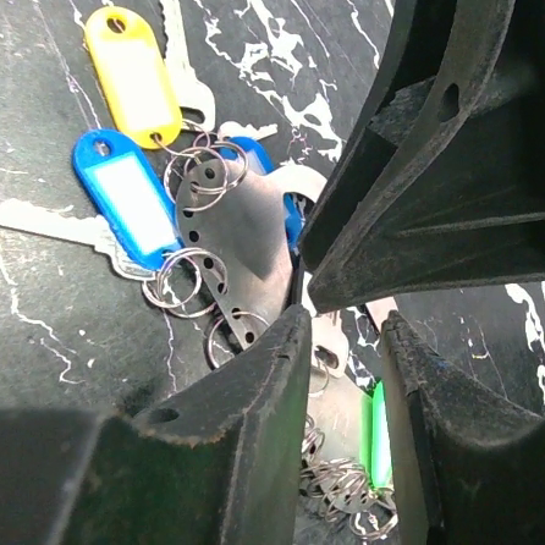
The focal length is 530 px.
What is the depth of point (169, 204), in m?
0.176
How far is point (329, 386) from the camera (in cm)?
21.4
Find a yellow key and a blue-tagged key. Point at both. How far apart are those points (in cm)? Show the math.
Yellow key: pixel (119, 34), depth: about 17.5 cm
Blue-tagged key: pixel (111, 166), depth: about 16.5 cm
Difference across the image: about 4.6 cm
Depth difference = 17.5 - 16.5 = 1.0 cm
Straight-line distance = sqrt(difference across the image^2 + depth difference^2) = sqrt(4.6^2 + 1.0^2) = 4.7 cm
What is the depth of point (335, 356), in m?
0.219
